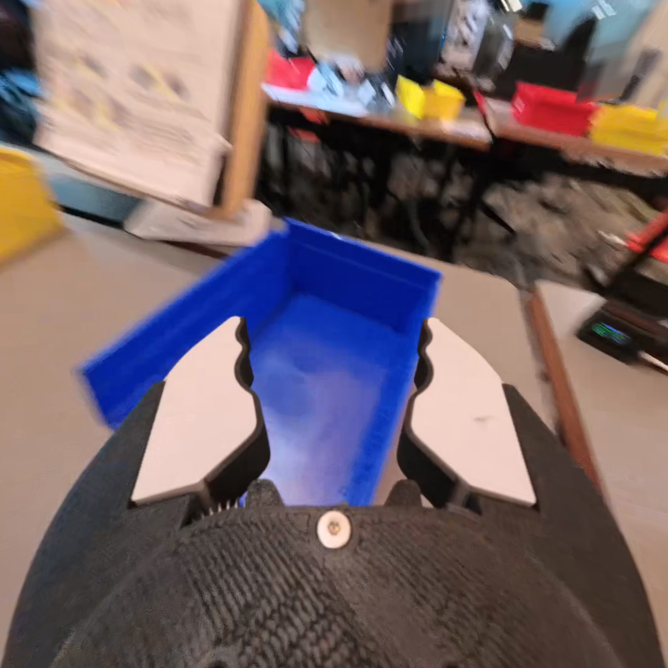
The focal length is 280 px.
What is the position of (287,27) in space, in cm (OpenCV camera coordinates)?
(-32.8, -217.9, 199.3)

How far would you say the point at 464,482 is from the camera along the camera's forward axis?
0.061 meters

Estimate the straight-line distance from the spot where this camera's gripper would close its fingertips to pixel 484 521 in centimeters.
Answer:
10.5

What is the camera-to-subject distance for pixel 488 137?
49.22 inches

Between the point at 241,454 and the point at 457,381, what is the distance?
0.066 metres

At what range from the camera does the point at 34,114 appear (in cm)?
268.3

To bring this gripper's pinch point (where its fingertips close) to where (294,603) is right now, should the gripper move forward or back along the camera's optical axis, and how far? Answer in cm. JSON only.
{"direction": "back", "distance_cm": 10.3}

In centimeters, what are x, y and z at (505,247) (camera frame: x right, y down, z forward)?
(128.8, -65.1, 211.1)

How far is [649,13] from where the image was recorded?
370.0 centimetres

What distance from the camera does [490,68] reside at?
7.579 feet

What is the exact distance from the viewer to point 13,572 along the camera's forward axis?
19.6cm

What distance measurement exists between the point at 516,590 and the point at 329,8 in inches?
67.31

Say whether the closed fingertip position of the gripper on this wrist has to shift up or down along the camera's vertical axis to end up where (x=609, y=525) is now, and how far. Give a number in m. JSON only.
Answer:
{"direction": "down", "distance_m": 0.045}

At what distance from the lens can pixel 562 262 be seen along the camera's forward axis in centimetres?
204.9

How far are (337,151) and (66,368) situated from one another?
2.012 m

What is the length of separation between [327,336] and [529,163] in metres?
1.499

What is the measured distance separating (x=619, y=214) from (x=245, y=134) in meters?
4.043

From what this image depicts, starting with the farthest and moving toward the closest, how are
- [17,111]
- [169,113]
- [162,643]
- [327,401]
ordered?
[17,111]
[169,113]
[327,401]
[162,643]

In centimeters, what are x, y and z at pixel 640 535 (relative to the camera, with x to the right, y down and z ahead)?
(26.4, 17.3, 24.2)

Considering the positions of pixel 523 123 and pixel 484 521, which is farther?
pixel 523 123

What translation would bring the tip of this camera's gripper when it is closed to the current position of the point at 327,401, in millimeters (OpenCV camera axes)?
(-8, 83, 167)

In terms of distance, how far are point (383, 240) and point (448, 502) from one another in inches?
81.73

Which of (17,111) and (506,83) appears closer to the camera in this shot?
(506,83)

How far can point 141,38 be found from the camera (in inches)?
13.30

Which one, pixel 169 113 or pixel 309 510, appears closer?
pixel 309 510

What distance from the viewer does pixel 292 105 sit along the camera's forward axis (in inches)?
51.46

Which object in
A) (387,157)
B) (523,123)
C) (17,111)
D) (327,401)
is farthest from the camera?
(17,111)
